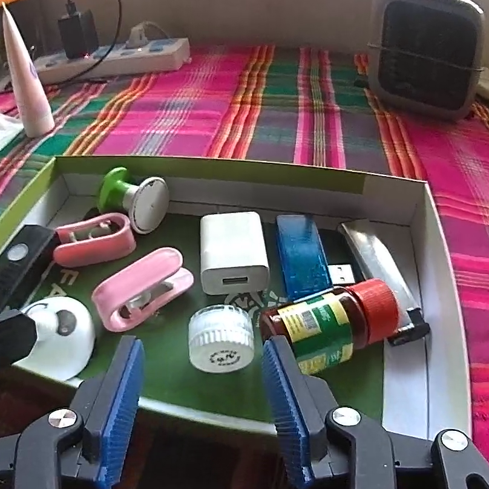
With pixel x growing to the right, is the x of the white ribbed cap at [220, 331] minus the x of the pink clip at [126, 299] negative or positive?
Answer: positive
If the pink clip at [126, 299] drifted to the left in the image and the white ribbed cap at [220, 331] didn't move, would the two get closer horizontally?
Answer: no
